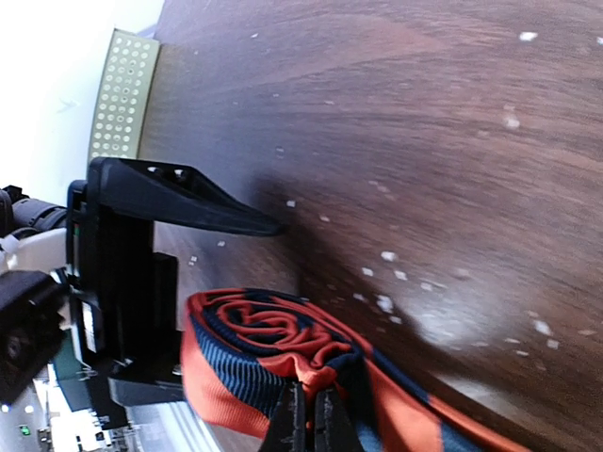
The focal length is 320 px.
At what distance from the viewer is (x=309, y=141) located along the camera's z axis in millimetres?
130

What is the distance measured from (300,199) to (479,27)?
9.4 centimetres

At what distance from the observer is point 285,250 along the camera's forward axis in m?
0.140

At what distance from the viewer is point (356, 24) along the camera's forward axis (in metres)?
0.110

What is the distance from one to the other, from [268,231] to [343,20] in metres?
0.095

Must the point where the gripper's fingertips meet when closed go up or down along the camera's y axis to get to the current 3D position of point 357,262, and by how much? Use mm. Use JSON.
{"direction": "up", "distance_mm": 42}

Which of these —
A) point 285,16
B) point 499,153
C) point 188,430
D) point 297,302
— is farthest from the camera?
point 188,430

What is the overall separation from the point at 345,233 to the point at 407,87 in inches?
2.15

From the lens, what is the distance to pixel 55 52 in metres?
0.440

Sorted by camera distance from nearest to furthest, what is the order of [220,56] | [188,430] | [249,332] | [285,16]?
[249,332] → [285,16] → [220,56] → [188,430]

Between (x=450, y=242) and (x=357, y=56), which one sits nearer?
(x=450, y=242)

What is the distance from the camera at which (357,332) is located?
107 millimetres

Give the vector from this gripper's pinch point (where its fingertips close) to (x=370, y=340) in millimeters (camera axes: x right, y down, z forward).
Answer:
(20, -15, 10)

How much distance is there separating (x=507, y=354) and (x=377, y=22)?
118mm

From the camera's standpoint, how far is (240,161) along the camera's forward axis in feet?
0.576

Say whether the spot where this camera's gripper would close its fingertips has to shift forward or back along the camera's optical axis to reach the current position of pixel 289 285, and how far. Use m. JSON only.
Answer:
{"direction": "forward", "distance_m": 0.045}

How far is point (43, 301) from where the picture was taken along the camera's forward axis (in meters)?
0.093

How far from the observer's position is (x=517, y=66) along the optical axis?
65 millimetres

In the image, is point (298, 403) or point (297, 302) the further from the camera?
point (297, 302)

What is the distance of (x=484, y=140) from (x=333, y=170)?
0.058 m

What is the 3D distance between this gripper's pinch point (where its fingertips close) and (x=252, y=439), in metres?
0.108

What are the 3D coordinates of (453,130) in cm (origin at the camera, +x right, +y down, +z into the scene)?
(4.2, -2.7, 8.1)

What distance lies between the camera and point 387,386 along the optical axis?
0.085 m

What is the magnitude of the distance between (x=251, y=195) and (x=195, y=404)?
105 millimetres

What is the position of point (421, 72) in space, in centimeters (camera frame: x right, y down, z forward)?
(3.6, -4.8, 8.9)

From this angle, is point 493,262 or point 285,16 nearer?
point 493,262

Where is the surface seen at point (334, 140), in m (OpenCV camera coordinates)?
(0.011, -0.032, 0.119)
